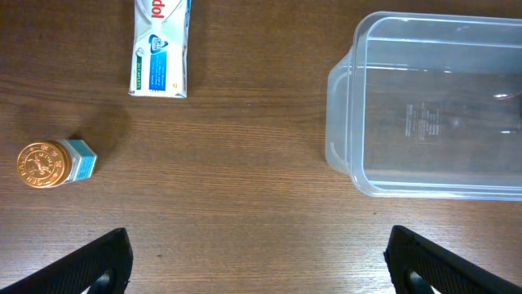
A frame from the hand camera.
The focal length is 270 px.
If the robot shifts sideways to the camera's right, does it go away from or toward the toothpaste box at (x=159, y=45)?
away from

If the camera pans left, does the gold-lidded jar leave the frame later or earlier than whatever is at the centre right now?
later

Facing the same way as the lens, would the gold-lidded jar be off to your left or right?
left

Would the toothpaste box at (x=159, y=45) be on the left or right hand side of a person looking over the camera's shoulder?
left

